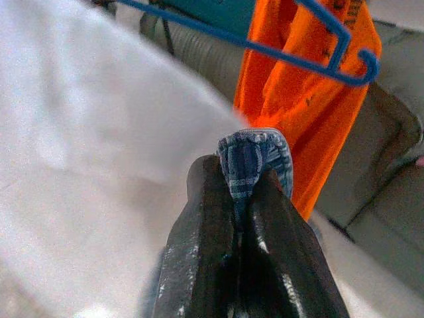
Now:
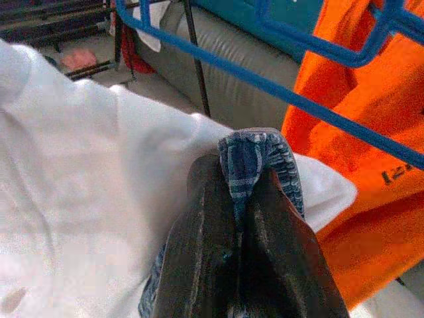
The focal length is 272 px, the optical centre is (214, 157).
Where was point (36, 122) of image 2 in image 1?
out of view
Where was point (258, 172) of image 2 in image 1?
on the gripper
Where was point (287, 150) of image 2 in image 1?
on the gripper
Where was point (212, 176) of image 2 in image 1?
on the gripper
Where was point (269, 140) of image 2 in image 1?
on the gripper
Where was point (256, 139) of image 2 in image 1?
on the gripper
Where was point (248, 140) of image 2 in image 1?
on the gripper
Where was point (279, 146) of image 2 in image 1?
on the gripper
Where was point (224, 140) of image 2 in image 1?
on the gripper
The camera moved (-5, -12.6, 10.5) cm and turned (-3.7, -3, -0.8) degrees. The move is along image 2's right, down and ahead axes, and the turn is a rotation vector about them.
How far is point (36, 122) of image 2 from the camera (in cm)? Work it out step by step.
In image 1: out of view, so can't triangulate
Depth by eye ~ 8.2 cm
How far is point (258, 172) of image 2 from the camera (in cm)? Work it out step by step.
In image 1: it moves with the camera, so can't triangulate
Depth by eye ~ 7.3 cm
